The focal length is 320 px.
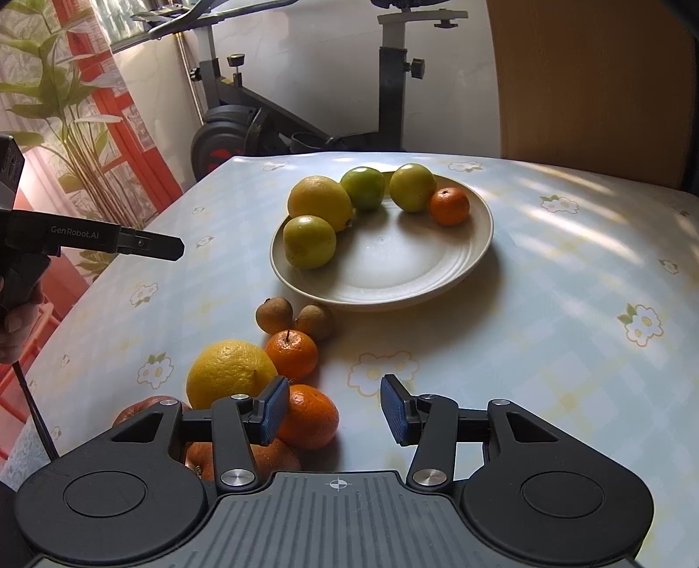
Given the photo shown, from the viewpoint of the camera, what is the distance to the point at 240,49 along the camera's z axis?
0.922m

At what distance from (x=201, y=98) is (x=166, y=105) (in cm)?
16.1

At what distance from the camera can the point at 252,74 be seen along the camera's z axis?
3.303ft

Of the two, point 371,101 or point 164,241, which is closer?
point 164,241

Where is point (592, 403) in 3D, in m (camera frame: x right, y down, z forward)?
(0.158, 0.059, 0.148)

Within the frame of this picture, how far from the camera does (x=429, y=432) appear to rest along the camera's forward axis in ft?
0.249

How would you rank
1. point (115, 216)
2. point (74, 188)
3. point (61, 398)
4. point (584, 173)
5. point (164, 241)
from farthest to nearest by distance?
point (115, 216) > point (74, 188) > point (584, 173) > point (61, 398) > point (164, 241)

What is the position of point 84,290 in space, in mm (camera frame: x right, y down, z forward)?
(-659, -45, 673)

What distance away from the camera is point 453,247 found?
0.263 m

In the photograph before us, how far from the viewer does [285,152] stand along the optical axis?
94.7 centimetres

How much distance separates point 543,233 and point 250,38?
48.38 inches

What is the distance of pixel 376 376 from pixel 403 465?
0.206ft

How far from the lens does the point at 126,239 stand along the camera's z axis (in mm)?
193

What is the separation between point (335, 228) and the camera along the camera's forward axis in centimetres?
29.7

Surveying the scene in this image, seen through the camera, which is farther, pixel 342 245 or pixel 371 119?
pixel 371 119

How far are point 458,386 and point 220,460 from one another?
16.1 centimetres

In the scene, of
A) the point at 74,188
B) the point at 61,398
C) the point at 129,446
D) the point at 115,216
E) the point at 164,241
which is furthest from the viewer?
the point at 115,216

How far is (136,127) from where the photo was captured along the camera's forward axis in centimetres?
68.4

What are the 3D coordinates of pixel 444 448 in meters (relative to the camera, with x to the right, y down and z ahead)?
(0.025, 0.033, 0.068)

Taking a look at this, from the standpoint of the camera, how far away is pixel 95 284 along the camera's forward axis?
0.424m

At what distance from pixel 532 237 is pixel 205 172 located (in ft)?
3.873

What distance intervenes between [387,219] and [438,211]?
5.8cm

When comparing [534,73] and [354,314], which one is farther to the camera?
[534,73]
